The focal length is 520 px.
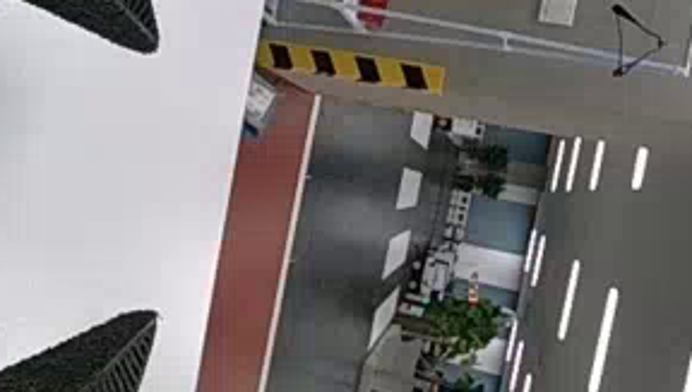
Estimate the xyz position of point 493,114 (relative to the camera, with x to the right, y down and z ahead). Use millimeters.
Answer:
(672, -372, 2334)

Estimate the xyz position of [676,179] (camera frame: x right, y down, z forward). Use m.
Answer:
(2.967, -0.151, 4.544)

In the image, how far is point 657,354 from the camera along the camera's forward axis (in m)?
4.239

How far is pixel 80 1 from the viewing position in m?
0.172

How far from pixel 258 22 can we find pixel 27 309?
29.4cm

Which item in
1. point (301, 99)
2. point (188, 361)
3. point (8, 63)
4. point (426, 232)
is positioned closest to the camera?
point (8, 63)

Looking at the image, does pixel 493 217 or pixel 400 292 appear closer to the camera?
pixel 400 292

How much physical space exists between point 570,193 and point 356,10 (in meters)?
8.953

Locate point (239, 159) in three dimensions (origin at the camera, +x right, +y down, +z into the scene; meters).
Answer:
(-0.469, -0.160, 2.307)

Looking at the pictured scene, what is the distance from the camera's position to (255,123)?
6.741 ft

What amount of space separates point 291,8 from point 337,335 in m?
3.419

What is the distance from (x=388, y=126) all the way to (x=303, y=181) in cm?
218.2

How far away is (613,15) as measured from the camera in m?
1.790

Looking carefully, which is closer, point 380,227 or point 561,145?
point 380,227

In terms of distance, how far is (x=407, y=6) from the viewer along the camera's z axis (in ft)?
6.515

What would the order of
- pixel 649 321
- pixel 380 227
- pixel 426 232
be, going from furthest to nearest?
pixel 426 232 → pixel 380 227 → pixel 649 321

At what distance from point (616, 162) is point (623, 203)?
92.8cm

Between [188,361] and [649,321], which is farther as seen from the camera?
[649,321]

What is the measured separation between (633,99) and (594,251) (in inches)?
233.07

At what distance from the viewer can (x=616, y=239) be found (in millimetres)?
6119

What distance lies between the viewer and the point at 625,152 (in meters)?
6.352

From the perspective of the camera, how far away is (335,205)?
387.5 cm

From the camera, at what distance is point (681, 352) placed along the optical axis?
377.6cm
